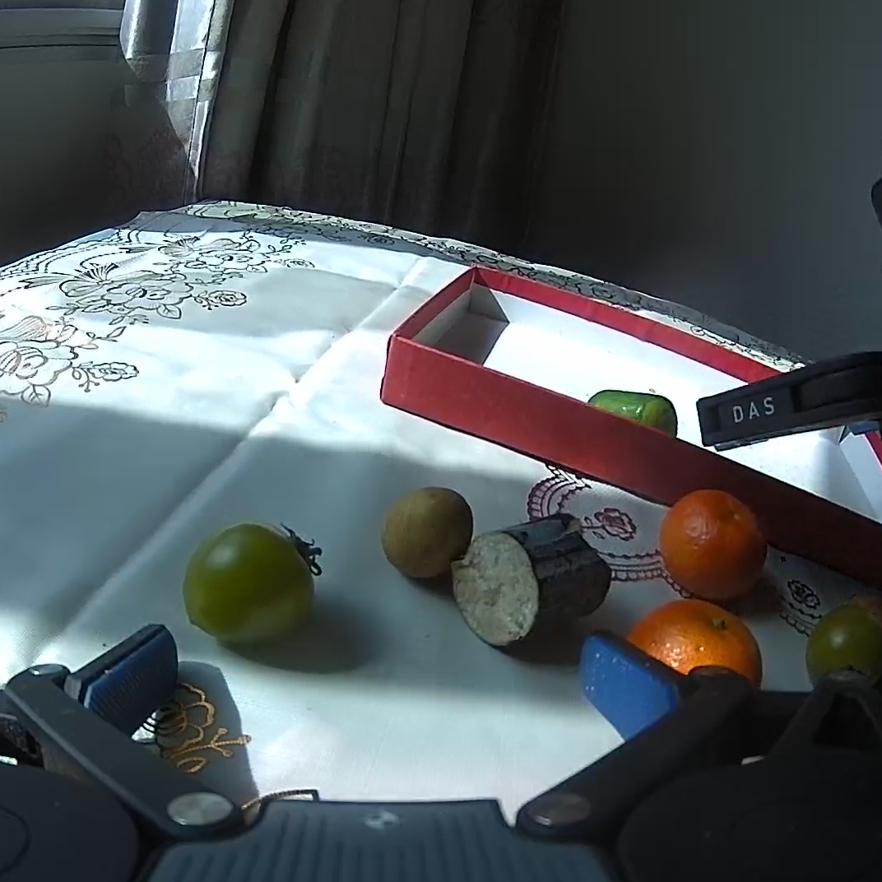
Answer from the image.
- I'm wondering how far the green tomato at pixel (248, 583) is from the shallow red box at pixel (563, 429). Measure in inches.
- Just about 6.5 in.
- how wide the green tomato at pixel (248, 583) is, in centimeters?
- 3.6 cm, roughly.
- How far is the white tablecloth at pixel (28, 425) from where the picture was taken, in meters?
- I'd say 0.227 m.
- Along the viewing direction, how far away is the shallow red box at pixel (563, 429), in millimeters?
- Somewhere near 260 mm.
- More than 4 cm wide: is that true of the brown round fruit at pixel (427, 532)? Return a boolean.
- false
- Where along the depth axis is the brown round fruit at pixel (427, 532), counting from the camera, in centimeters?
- The brown round fruit at pixel (427, 532) sits about 18.6 cm away.
